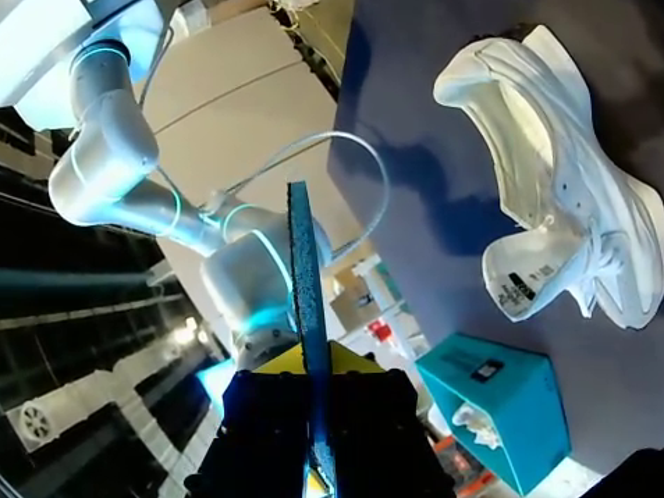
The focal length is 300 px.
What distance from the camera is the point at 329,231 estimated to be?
2306mm

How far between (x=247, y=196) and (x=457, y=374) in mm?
1971

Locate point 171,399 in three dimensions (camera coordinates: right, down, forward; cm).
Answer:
(-296.8, 291.5, 443.7)

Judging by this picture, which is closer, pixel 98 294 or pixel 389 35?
pixel 389 35

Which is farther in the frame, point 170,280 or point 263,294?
point 170,280

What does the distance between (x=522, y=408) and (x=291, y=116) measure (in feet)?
7.900

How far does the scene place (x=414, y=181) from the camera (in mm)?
535

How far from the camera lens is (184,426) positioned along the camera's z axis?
13.989 feet

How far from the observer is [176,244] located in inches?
79.63

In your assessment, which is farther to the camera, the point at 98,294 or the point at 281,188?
the point at 98,294

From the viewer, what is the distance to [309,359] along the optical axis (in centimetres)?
8.7

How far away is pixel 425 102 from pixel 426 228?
0.284 m

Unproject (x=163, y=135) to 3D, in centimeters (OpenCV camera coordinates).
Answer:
(-139.0, -91.9, 201.2)

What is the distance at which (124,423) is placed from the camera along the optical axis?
3028 mm

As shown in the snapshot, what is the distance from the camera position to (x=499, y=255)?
18.8cm

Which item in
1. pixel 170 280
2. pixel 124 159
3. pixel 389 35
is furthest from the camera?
pixel 170 280

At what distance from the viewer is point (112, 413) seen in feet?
9.583

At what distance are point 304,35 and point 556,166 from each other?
2.745 metres

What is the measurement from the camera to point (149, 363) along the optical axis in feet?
14.549

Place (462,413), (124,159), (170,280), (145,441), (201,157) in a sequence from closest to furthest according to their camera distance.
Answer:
1. (124,159)
2. (462,413)
3. (201,157)
4. (145,441)
5. (170,280)

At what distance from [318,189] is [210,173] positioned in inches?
33.82

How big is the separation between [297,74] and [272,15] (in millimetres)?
779

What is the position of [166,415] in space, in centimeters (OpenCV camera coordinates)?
(-288.9, 302.8, 402.4)
